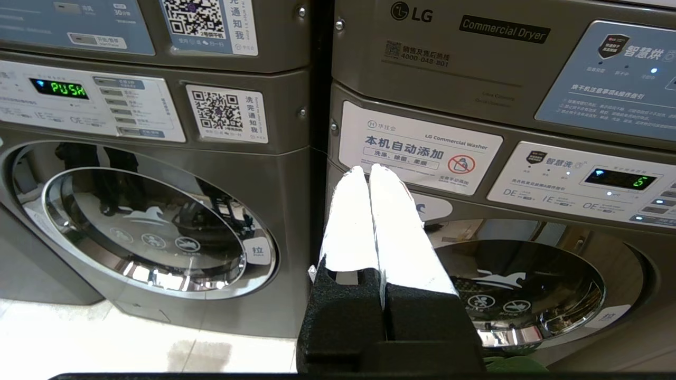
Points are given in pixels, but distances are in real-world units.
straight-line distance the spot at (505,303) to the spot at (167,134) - 70.7 cm
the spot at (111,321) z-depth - 115.4 cm
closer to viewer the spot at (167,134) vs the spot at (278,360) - The spot at (167,134)
